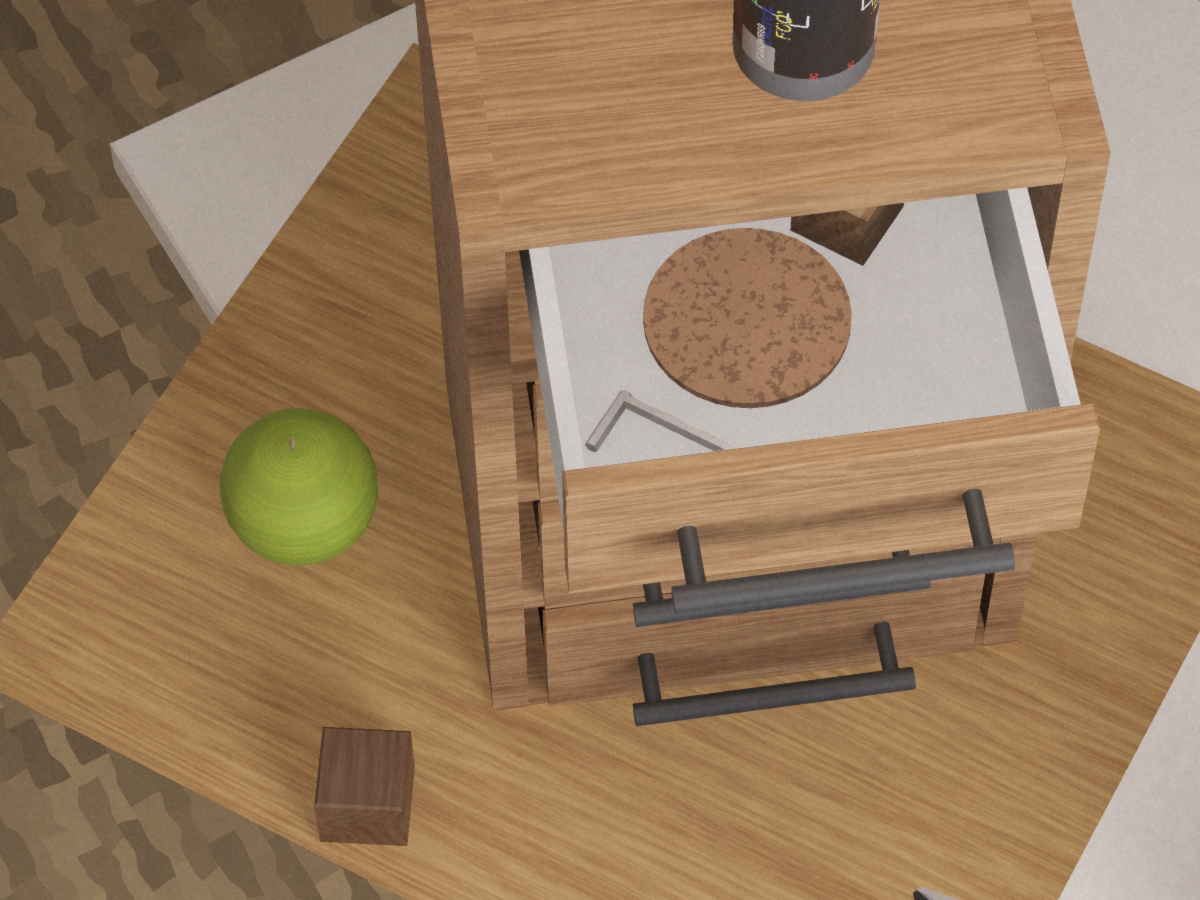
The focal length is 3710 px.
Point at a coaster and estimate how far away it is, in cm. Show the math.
Position in the image: (747, 318)
Edge pixels: (643, 318), (850, 318)
Size in the image = 850 - 643 = 207 px
Real size ≈ 8.7 cm
Distance = focal length · real size / size in the image = 3710 · 8.7 / 207 = 155.9 cm
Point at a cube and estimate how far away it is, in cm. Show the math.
Position in the image: (364, 786)
Edge pixels: (361, 843), (367, 729)
Size in the image = √((367 - 361)² + (843 - 729)²) = 114 px
Real size ≈ 5.7 cm
Distance = focal length · real size / size in the image = 3710 · 5.7 / 114 = 185.5 cm
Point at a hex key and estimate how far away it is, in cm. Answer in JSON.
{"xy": [654, 416], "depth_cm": 152.7}
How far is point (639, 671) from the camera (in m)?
1.783
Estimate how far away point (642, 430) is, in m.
1.529
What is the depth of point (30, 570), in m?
2.658
